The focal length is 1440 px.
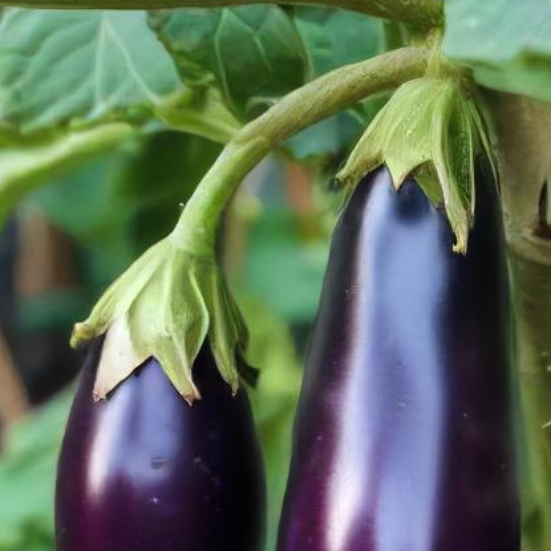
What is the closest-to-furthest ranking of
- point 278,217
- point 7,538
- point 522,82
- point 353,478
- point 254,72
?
1. point 522,82
2. point 353,478
3. point 254,72
4. point 7,538
5. point 278,217

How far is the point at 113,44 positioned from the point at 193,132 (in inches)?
1.9

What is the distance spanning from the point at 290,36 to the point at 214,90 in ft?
0.19

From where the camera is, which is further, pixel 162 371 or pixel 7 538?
pixel 7 538

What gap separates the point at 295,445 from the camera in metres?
0.41

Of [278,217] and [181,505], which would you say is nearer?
[181,505]

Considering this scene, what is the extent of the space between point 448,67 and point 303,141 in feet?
0.44

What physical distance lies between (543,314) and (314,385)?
10cm

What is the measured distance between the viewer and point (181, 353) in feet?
1.44

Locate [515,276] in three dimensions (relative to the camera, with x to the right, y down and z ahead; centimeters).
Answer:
(8, 0, 48)

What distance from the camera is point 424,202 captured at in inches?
16.1

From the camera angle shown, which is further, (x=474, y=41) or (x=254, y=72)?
(x=254, y=72)

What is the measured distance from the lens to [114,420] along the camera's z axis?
0.44 m

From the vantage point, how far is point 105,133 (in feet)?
2.53

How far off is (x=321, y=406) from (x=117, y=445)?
69 mm

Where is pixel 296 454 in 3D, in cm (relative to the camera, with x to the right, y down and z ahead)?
(1, 5, 41)

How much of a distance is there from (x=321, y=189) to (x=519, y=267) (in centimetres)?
21

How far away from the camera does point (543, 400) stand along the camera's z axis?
0.49 meters

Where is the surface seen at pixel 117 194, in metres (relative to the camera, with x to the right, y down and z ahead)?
(-0.10, -0.05, 0.94)

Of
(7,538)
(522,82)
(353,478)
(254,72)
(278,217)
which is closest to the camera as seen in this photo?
(522,82)

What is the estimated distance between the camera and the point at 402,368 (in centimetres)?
39

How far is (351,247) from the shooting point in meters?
0.42

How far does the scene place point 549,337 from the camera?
48cm
